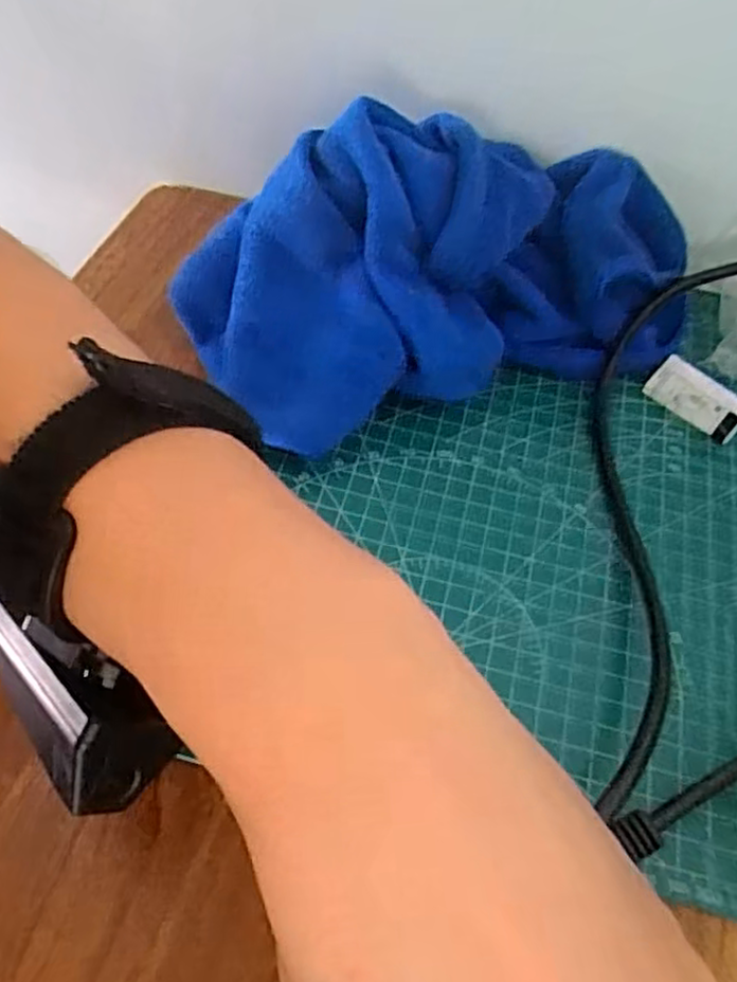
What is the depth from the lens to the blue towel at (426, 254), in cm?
32.8
